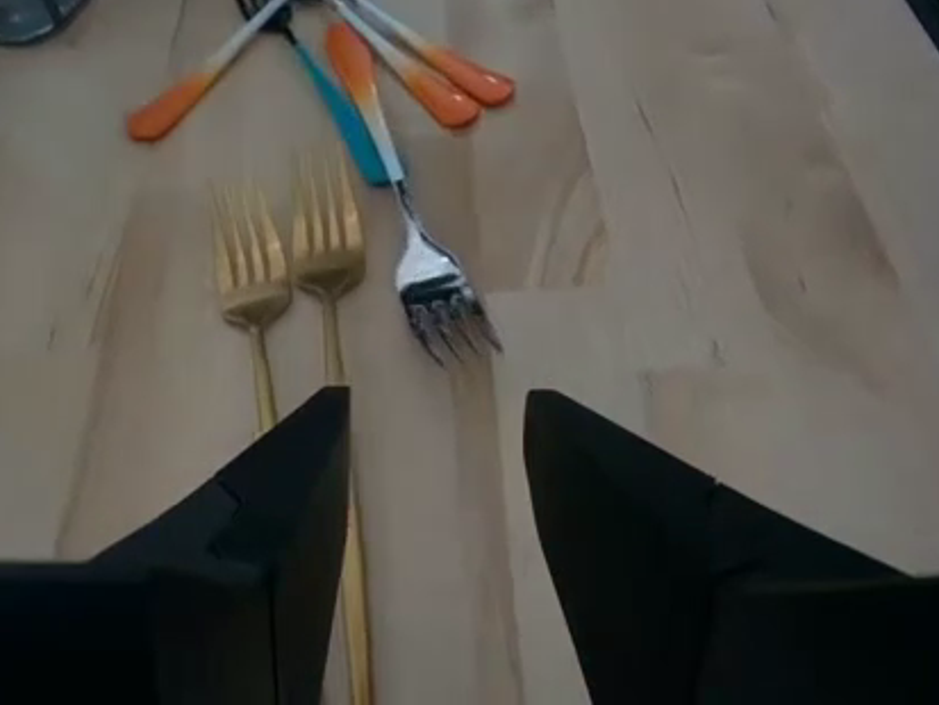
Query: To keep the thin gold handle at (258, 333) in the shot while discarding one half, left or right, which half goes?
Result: right
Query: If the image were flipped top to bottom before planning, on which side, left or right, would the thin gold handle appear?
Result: left
